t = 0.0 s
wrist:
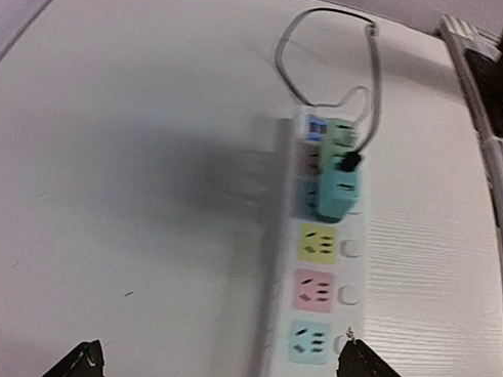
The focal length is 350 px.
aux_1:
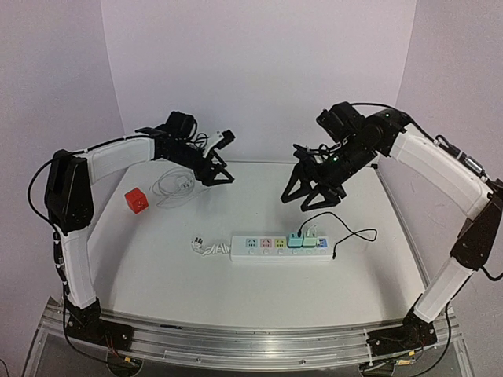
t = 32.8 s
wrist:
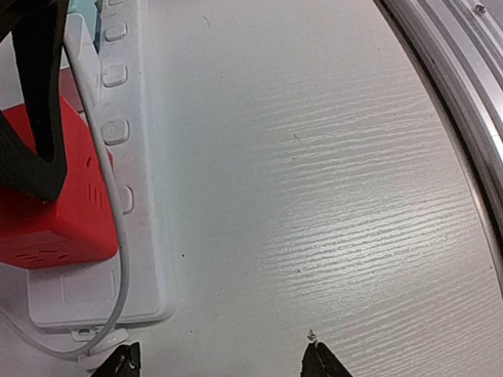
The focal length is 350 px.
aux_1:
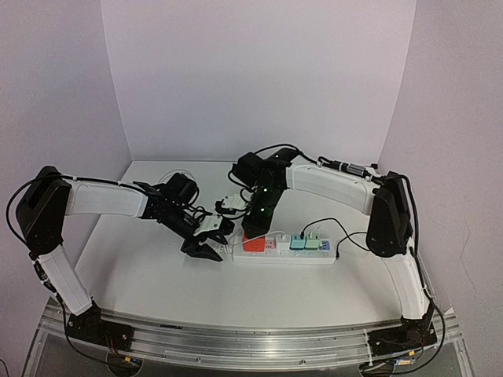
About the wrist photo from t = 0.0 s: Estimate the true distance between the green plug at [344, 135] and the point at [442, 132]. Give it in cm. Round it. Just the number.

23

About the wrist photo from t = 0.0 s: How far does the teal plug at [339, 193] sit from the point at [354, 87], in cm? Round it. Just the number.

23

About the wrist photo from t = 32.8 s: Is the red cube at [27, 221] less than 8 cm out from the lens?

No.

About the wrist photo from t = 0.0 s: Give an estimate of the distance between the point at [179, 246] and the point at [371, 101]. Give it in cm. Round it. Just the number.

31

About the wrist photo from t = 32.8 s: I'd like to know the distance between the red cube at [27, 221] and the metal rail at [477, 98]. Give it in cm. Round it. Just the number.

29

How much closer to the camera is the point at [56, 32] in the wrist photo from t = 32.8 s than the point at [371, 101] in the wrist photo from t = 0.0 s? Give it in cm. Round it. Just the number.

35

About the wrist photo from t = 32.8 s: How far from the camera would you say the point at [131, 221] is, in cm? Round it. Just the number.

17

